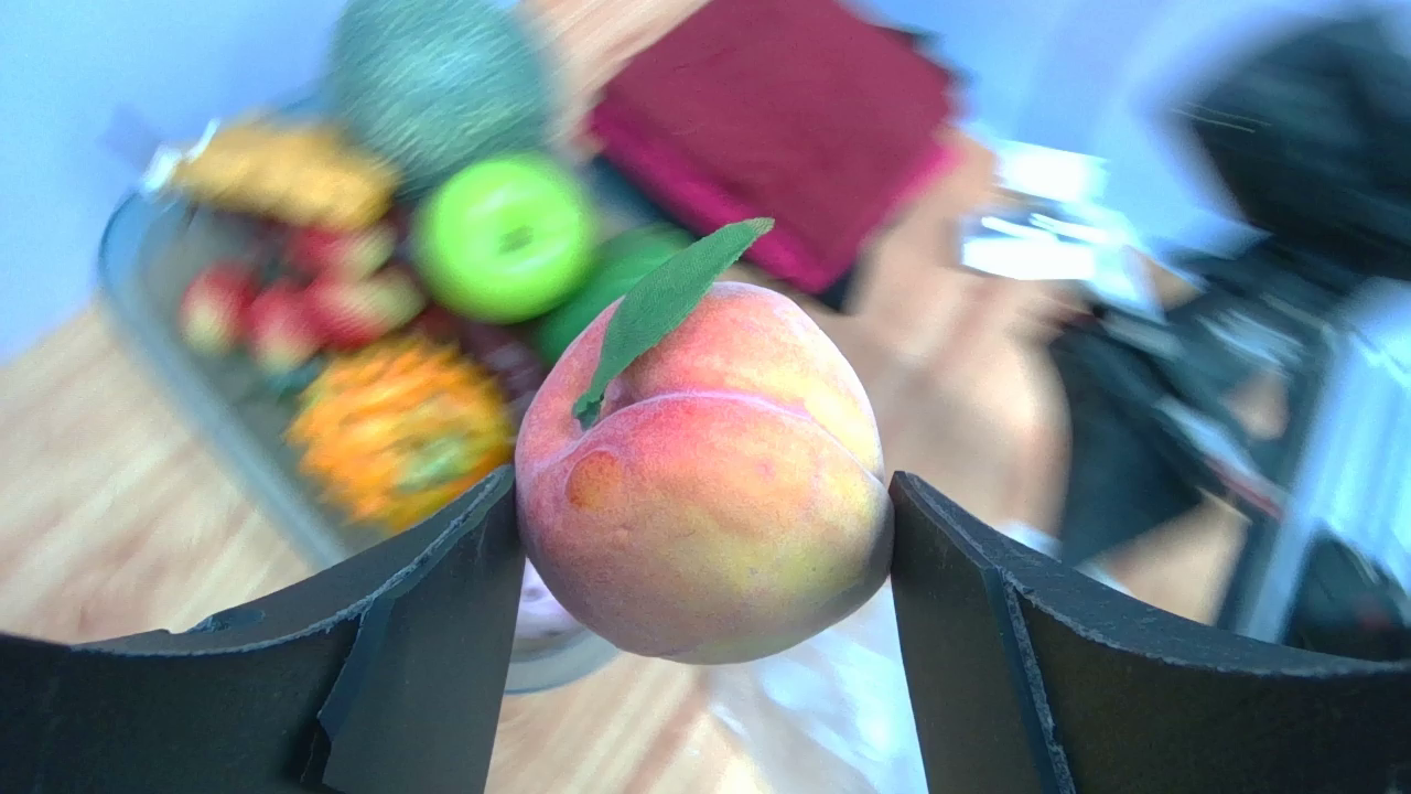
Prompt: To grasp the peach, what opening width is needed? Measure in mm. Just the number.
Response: 65

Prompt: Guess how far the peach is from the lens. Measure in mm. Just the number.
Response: 111

